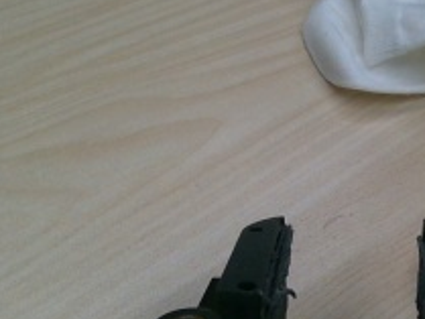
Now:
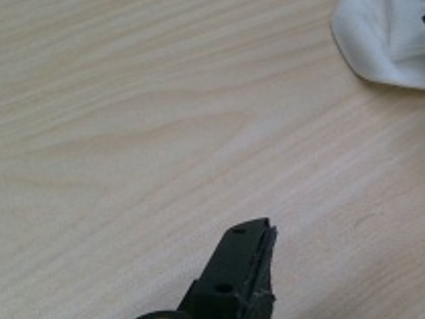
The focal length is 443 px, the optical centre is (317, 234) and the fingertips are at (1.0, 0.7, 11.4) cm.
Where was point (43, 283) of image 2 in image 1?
[16, 287]
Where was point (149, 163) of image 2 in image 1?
[122, 169]
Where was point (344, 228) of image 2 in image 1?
[314, 229]
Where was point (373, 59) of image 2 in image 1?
[343, 66]
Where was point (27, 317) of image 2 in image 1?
out of view
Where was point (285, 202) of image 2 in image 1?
[257, 205]
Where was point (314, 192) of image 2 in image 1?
[284, 194]
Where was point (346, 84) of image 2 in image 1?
[316, 90]
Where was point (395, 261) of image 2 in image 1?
[363, 260]
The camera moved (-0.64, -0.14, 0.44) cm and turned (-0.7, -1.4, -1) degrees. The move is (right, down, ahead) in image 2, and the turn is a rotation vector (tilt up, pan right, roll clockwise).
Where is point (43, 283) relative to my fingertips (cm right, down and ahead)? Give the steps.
In image 1: (16, 287)
Lens distortion: small, but there's too little parallax to triangulate reliably
Depth ~ 12.4 cm
Right of the camera = (x - centre x) * depth / focal length = (43 - 317) * 12.4 / 443 = -7.7 cm
Down from the camera = (y - centre y) * depth / focal length = (283 - 234) * 12.4 / 443 = 1.4 cm
From the fingertips = (right, down, depth) - fingertips = (-7.7, 1.4, 12.4) - (1.0, 0.7, 11.4) = (-8.7, 0.7, 1.0) cm
If I closed now, would that point be between the fingertips? no
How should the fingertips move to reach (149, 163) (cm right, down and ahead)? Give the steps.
In image 1: (122, 169)
Lens distortion: small
Corrected for the turn = (122, 169) rotated by (0.7, 1.4, 1) degrees = (136, 161)
Shift in x = 136 - 149 = -13 px
Pixels from centre = 136 - 317 = -181 px
Depth = (focal length * move right - pixels from centre * move ahead) / shift = (443 * (-0.64) - (-181) * 0.44) / (-13) = (-283.52 - (-79.64)) / (-13) = -203.88 / (-13) = 15.7 cm
Right of the camera = (x - centre x) * depth / focal length = (149 - 317) * 15.7 / 443 = -6.0 cm
Down from the camera = (y - centre y) * depth / focal length = (163 - 234) * 15.7 / 443 = -2.5 cm
From the fingertips = (right, down, depth) - fingertips = (-6.0, -2.5, 15.7) - (1.0, 0.7, 11.4) = (-7.0, -3.2, 4.3) cm
If I closed now, would that point be between the fingertips? no
